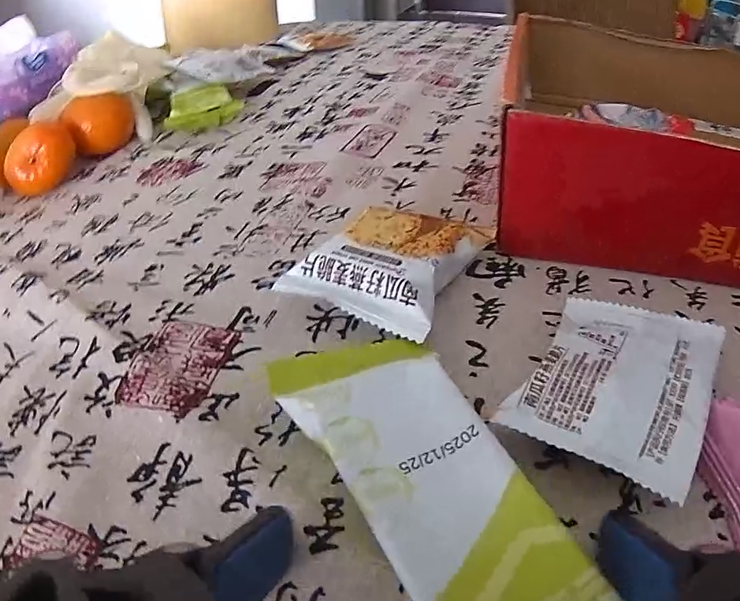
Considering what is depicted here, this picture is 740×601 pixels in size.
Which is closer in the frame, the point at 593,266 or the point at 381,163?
the point at 593,266

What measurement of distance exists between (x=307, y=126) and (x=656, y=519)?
341 mm

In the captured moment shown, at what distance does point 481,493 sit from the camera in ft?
0.460

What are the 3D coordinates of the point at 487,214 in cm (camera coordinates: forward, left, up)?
(29.1, -5.8, 4.4)

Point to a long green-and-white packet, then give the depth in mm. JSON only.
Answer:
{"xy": [429, 487], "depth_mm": 143}

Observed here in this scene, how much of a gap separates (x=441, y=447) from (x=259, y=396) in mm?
77

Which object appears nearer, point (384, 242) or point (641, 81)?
point (384, 242)

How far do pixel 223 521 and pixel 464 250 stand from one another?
144 mm

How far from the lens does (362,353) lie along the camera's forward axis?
0.189 meters

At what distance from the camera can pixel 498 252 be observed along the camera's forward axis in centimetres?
26.1

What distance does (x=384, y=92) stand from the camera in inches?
17.97

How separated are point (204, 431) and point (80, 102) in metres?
0.311

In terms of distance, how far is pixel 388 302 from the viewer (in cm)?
20.9

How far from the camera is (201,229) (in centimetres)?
30.0

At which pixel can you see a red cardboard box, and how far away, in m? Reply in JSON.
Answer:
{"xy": [736, 227], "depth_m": 0.215}

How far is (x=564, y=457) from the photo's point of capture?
17.1 centimetres

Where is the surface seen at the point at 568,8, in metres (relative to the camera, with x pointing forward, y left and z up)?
(1.064, -0.383, 0.617)

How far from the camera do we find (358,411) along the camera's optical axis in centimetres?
16.4

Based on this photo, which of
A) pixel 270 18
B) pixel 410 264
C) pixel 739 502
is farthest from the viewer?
pixel 270 18
